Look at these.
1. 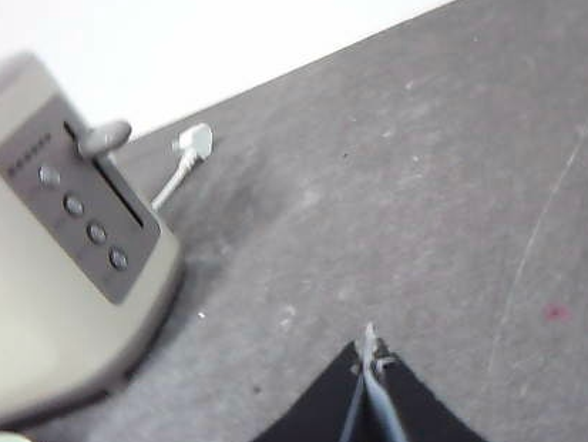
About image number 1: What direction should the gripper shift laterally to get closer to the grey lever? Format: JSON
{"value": "left"}
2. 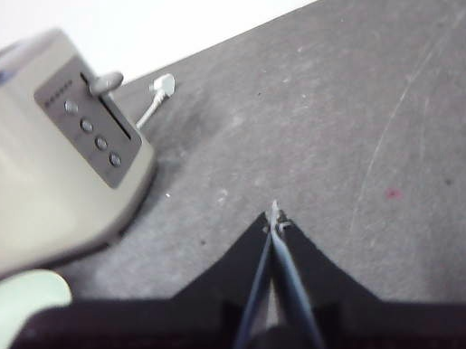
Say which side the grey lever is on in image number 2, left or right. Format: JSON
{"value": "left"}
